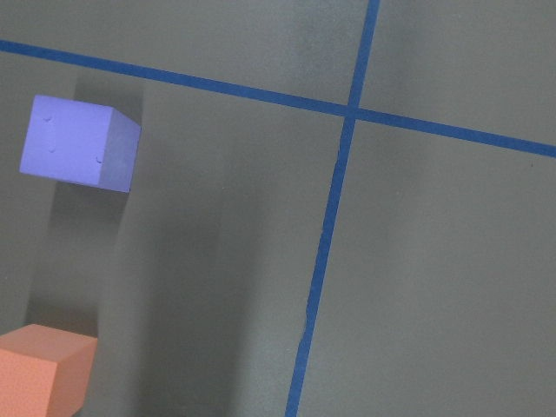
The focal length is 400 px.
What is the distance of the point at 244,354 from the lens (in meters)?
0.349

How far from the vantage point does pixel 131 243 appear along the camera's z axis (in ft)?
1.164

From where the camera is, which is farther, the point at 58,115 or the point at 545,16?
the point at 545,16

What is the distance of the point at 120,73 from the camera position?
0.362 m

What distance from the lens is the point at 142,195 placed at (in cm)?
35.7

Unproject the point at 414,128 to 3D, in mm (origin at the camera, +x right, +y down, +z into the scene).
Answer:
(121, -70, 355)

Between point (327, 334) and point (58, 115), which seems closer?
point (58, 115)

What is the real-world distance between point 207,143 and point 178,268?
11.3cm

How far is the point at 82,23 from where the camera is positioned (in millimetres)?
365

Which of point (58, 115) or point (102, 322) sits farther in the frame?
point (102, 322)

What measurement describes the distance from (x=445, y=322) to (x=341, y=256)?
106 millimetres

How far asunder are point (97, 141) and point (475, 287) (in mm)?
332

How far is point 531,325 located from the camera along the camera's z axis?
345 millimetres

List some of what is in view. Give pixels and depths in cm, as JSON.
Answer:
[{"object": "orange block", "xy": [43, 364], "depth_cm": 28.7}, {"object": "purple block", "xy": [80, 142], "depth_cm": 29.9}]

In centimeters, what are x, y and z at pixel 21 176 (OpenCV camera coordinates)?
(-23.1, -2.7, 35.9)

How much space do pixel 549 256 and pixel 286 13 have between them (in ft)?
1.039

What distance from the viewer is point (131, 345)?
351 mm

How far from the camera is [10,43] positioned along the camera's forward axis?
14.39 inches
